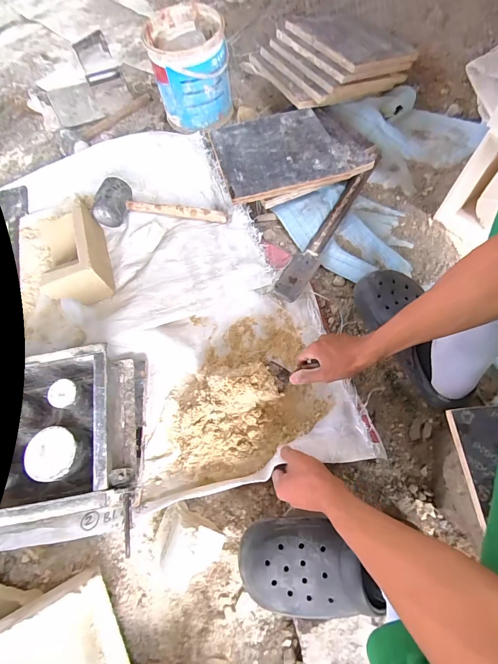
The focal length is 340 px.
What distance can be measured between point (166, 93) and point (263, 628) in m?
1.02

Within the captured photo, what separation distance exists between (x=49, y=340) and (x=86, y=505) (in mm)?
354

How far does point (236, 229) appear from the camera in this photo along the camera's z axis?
0.73 metres

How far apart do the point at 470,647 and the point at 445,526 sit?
1.233ft

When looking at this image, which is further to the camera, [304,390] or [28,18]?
[28,18]

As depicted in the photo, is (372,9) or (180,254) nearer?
(180,254)

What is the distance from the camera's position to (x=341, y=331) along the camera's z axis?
659 mm

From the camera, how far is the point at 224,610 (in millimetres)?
487

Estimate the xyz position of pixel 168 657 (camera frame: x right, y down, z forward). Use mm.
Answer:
(-116, 466, 486)

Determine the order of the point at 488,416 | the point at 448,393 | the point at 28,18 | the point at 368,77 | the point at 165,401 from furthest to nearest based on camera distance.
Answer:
the point at 28,18 > the point at 368,77 > the point at 165,401 > the point at 448,393 > the point at 488,416

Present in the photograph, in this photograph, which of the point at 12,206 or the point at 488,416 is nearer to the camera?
the point at 488,416

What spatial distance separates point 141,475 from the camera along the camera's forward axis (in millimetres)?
570

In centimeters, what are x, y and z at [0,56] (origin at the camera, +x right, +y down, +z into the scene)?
(-70.1, -77.6, 95.8)

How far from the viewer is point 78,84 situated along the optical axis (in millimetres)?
897

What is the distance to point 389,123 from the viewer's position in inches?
31.62

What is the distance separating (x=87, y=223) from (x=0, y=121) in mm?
471

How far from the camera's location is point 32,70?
0.94 m

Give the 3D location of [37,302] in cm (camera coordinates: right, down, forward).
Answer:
(-43.6, -6.1, 70.1)

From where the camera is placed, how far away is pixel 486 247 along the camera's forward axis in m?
0.36

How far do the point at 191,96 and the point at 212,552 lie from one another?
2.950 ft

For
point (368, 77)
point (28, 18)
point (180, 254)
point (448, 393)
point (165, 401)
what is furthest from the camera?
point (28, 18)

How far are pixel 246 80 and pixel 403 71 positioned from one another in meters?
0.40

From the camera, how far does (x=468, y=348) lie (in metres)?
0.48
